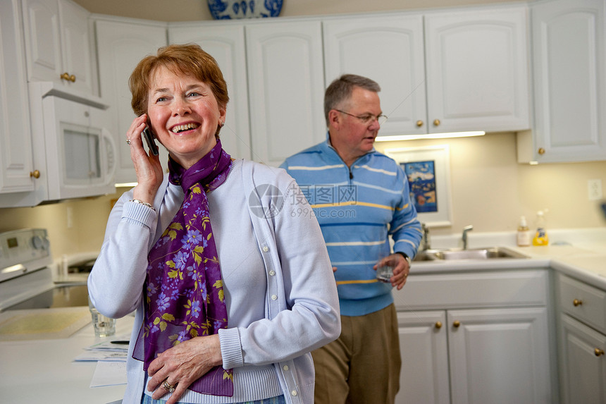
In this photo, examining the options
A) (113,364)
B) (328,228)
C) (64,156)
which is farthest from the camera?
(64,156)

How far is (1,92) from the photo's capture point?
1892mm

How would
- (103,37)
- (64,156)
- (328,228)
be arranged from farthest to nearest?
(103,37)
(64,156)
(328,228)

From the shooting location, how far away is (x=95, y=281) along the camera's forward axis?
0.92 meters

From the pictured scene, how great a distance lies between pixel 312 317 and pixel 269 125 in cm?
190

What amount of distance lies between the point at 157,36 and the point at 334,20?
0.92m

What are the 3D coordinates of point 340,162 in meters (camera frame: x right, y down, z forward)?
(0.13, -0.14, 1.77)

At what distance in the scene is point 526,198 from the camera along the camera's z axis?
9.54 ft

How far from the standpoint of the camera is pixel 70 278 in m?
2.53

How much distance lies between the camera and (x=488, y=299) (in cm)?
238

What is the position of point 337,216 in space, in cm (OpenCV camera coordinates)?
(11, 5, 169)

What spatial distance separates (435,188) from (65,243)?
81.5 inches

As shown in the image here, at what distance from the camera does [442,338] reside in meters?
2.40

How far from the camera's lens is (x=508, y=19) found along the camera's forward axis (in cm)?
260

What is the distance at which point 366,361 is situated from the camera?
5.63 feet

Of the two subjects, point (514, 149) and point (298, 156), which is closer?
point (298, 156)

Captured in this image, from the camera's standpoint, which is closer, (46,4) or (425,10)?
(46,4)

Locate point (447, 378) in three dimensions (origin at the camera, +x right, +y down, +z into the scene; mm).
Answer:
(672, 821, 2402)

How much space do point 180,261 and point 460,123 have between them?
2048mm

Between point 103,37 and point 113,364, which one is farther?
point 103,37

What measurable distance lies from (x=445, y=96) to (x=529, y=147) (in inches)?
20.6

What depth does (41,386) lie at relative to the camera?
111 centimetres

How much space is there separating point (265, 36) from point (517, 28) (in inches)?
50.5
